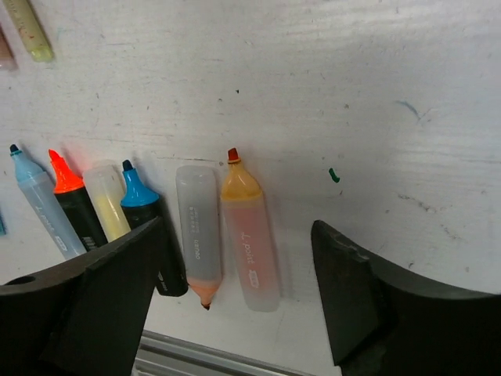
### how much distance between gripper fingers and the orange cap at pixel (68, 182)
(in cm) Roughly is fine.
Approx. 13 centimeters

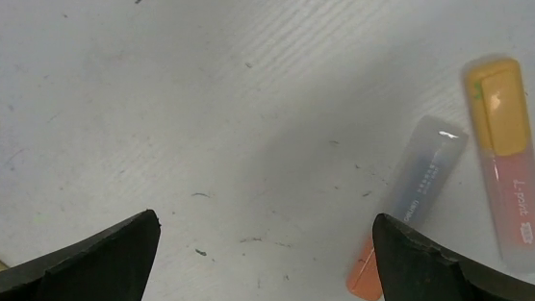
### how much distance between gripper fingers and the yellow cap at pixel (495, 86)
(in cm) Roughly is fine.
Approx. 13 centimeters

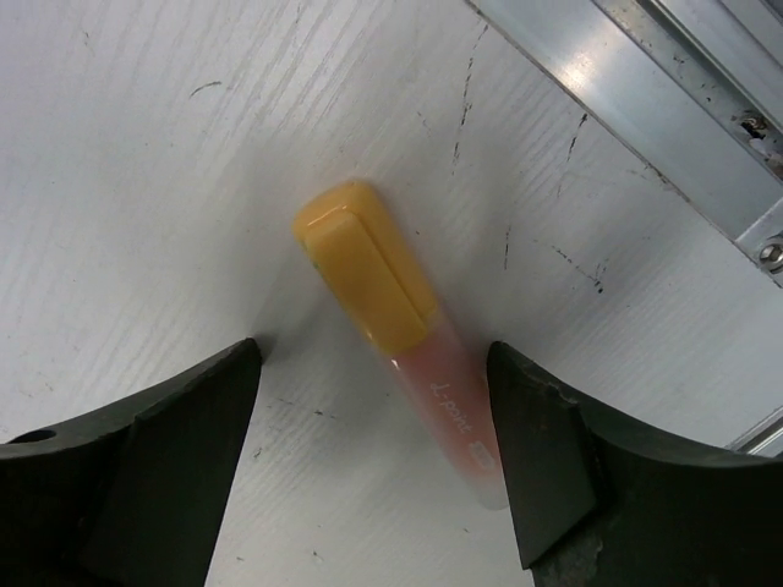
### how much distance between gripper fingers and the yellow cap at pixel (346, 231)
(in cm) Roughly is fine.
Approx. 5 centimeters

